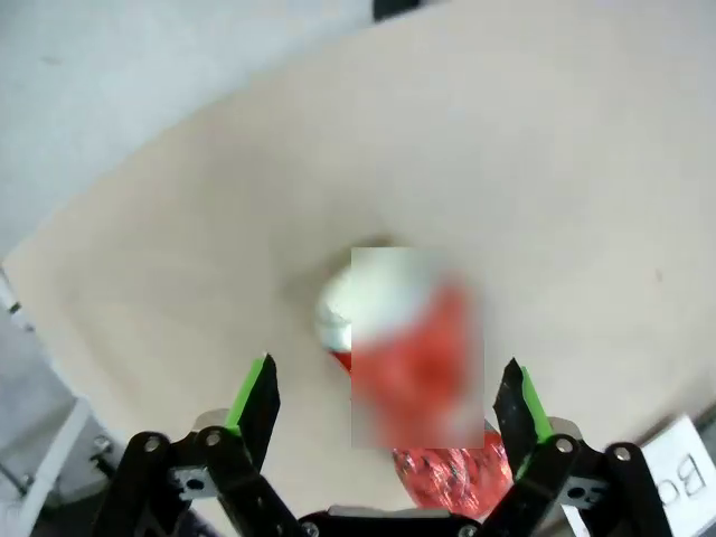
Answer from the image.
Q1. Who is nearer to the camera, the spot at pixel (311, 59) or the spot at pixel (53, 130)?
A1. spot at pixel (311, 59)

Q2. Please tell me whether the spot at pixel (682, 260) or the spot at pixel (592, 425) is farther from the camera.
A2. spot at pixel (592, 425)

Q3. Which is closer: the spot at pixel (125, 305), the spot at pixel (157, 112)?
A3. spot at pixel (125, 305)

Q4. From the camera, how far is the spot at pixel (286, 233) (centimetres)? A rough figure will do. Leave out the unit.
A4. 16

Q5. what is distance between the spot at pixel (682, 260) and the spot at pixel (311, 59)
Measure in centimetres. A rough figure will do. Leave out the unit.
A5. 24

